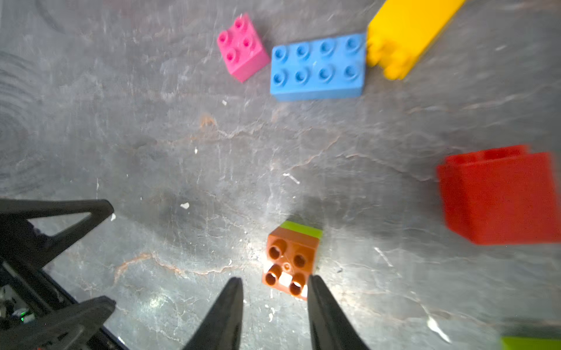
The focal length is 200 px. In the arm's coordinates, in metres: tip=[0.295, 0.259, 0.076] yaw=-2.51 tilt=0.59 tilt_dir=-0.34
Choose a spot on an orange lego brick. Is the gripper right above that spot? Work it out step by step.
Orange lego brick: at (293, 244)
Where the gripper would land: (290, 264)
Offset right in the image ≈ 0.000 m
Offset up in the image ≈ 0.011 m
Image right, in the arm's axes = (cos(yaw), sin(yaw)) = (cos(-2.51), sin(-2.51)) = (-0.807, -0.590)
Image up, in the arm's axes = (-sin(yaw), cos(yaw)) = (0.590, -0.807)
Move = offset right × image right + offset up × image up = 0.000 × (-0.807, -0.590) + 0.011 × (0.590, -0.807) = (0.006, -0.009) m
New position = tip + move = (0.295, 0.259) + (0.006, -0.009) = (0.301, 0.250) m
Length of the move = √(0.006² + (-0.009)²) = 0.011 m
Lined up (within 0.02 m)? 0.011 < 0.02, so yes
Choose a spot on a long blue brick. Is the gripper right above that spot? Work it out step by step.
Long blue brick: at (318, 68)
Where the gripper would land: (290, 264)
Offset right in the image ≈ 0.013 m
Offset up in the image ≈ 0.119 m
Image right, in the arm's axes = (cos(yaw), sin(yaw)) = (cos(-2.51), sin(-2.51)) = (-0.807, -0.590)
Image up, in the arm's axes = (-sin(yaw), cos(yaw)) = (0.590, -0.807)
Move = offset right × image right + offset up × image up = 0.013 × (-0.807, -0.590) + 0.119 × (0.590, -0.807) = (0.060, -0.104) m
New position = tip + move = (0.295, 0.259) + (0.060, -0.104) = (0.355, 0.155) m
Length of the move = √(0.060² + (-0.104)²) = 0.120 m
Lined up (within 0.02 m)? 0.120 ≥ 0.02, so no
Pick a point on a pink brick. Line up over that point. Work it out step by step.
Pink brick: at (246, 57)
Where the gripper would land: (290, 264)
Offset right in the image ≈ -0.043 m
Offset up in the image ≈ 0.137 m
Image right, in the arm's axes = (cos(yaw), sin(yaw)) = (cos(-2.51), sin(-2.51)) = (-0.807, -0.590)
Image up, in the arm's axes = (-sin(yaw), cos(yaw)) = (0.590, -0.807)
Move = offset right × image right + offset up × image up = -0.043 × (-0.807, -0.590) + 0.137 × (0.590, -0.807) = (0.116, -0.085) m
New position = tip + move = (0.295, 0.259) + (0.116, -0.085) = (0.411, 0.174) m
Length of the move = √(0.116² + (-0.085)²) = 0.144 m
Lined up before moving (within 0.02 m)? 0.144 ≥ 0.02, so no
